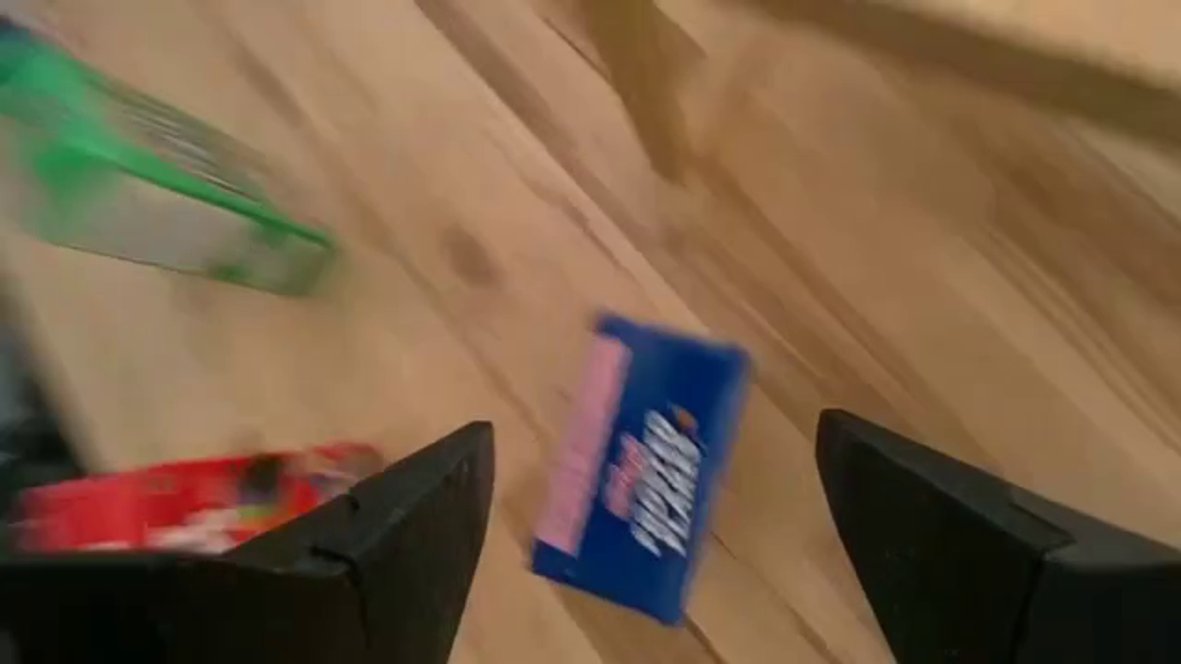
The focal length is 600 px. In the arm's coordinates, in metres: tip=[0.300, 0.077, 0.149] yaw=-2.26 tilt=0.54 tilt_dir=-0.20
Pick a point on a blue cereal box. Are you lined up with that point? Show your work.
Blue cereal box: at (643, 467)
Where the gripper would land: (702, 420)
Error right in the picture ≈ -0.018 m
Error up in the picture ≈ -0.013 m
Picture right, in the arm's axes = (cos(yaw), sin(yaw)) = (cos(-2.26), sin(-2.26)) = (-0.636, -0.772)
Picture up, in the arm's axes = (-sin(yaw), cos(yaw)) = (0.772, -0.636)
Move = error right × picture right + error up × picture up = -0.018 × (-0.636, -0.772) + (-0.013) × (0.772, -0.636) = (0.001, 0.022) m
Goal = tip + move = (0.300, 0.077) + (0.001, 0.022) = (0.301, 0.099) m
Length of the move = √(0.001² + 0.022²) = 0.022 m
Lined up (within 0.02 m)? 0.022 ≥ 0.02, so no
